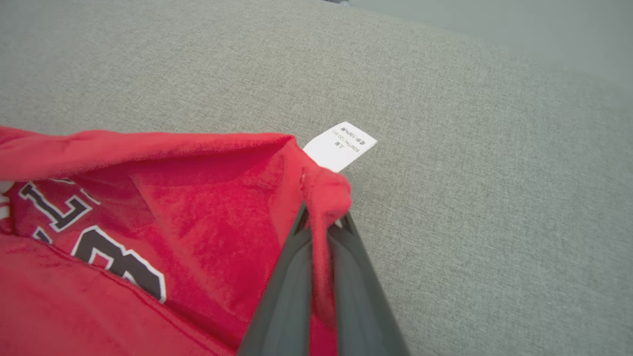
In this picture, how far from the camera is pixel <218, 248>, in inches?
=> 5.8 inches from the camera.
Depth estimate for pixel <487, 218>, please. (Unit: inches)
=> About 7.0 inches from the camera.
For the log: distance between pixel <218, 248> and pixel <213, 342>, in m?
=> 0.049 meters or so.
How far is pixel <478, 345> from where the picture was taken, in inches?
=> Roughly 5.7 inches from the viewpoint.
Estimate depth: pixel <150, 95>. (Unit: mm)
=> It's about 218 millimeters away.
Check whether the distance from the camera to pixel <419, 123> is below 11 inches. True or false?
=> true
